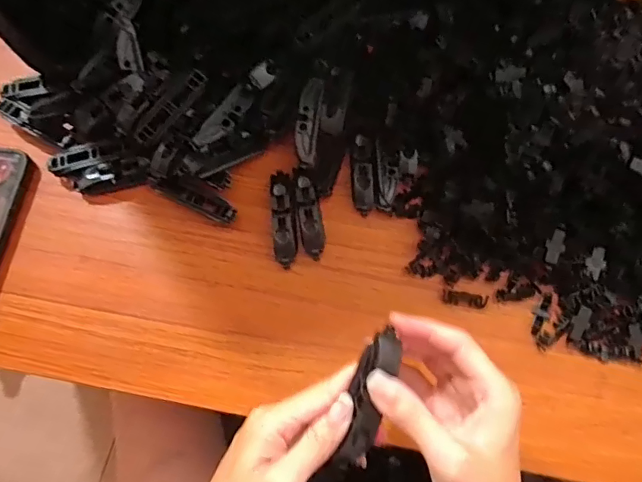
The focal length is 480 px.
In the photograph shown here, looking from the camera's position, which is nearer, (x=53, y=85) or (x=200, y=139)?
(x=200, y=139)

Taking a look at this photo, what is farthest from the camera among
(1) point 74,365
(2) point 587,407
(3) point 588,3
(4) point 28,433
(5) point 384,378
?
(4) point 28,433

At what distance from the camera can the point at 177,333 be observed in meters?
0.379

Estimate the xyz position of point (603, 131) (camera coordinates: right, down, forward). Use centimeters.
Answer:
(20.2, -7.8, 32.6)

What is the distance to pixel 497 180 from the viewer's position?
36.2 centimetres

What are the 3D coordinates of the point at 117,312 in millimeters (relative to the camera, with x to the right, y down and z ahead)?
(-157, 55, 385)

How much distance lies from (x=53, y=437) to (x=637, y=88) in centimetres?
109.0

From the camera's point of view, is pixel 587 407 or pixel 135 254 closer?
pixel 587 407

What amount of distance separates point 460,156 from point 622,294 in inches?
6.42

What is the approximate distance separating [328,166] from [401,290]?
0.394ft

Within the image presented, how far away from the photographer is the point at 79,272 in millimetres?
397

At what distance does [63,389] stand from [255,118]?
2.768ft

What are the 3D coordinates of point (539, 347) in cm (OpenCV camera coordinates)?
(16.9, 8.2, 35.6)

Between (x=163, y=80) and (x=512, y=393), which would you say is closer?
(x=512, y=393)

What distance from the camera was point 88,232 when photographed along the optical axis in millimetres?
410

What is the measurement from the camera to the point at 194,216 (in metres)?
0.404

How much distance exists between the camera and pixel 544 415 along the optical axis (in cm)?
34.5

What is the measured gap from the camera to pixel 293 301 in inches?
15.04

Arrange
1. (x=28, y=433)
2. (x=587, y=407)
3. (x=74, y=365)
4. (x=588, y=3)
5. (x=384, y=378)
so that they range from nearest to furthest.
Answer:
1. (x=384, y=378)
2. (x=587, y=407)
3. (x=74, y=365)
4. (x=588, y=3)
5. (x=28, y=433)

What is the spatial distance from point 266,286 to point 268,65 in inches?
7.11

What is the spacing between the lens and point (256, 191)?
40.8 centimetres

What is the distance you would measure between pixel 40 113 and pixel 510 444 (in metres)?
0.427

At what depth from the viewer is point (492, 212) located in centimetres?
36.0
